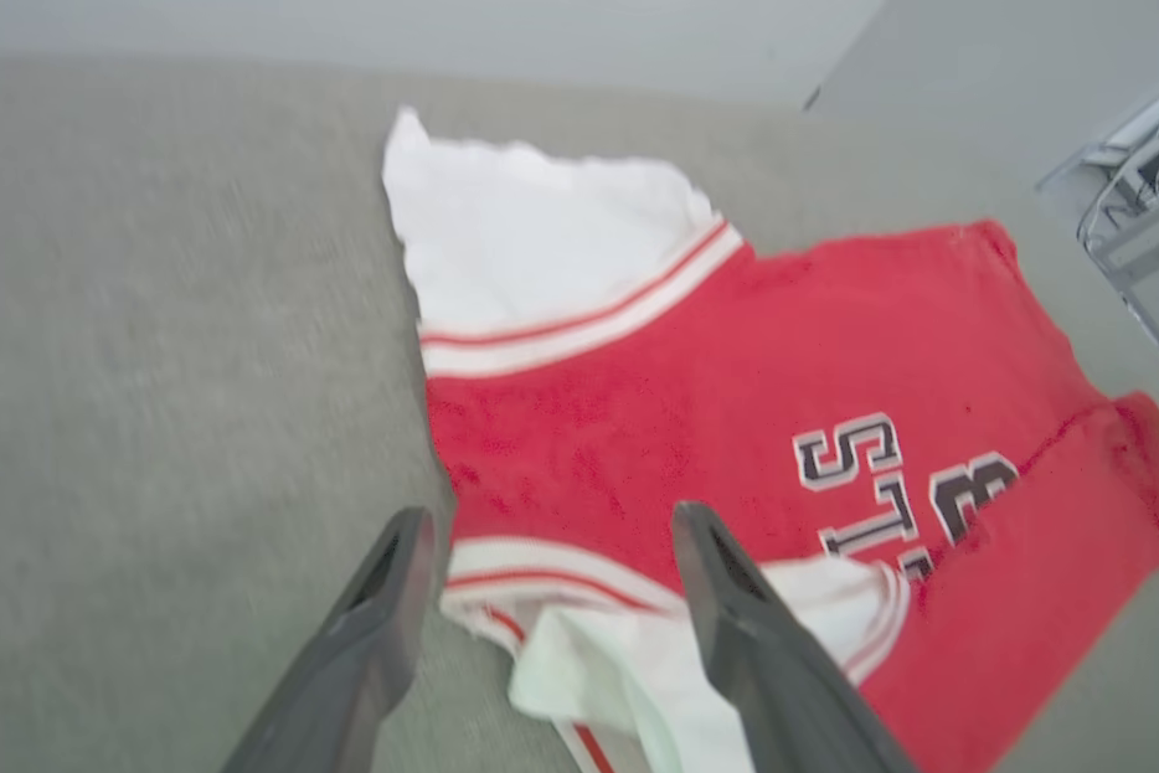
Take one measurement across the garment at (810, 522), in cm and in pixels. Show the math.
Real span ≈ 32.6 cm
Endpoints: (533, 147), (989, 765)
Apparent span = √((989 - 533)² + (765 - 147)²) = 768 px
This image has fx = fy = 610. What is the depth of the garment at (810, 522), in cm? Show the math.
Depth = focal length · real span / apparent span = 610 · 32.6 / 768 = 25.9 cm
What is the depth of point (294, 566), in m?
0.178
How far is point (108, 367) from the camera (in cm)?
18.7
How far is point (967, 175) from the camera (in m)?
0.539
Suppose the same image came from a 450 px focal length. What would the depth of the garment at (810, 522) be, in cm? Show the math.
Depth = focal length · real span / apparent span = 450 · 32.6 / 768 = 19.1 cm
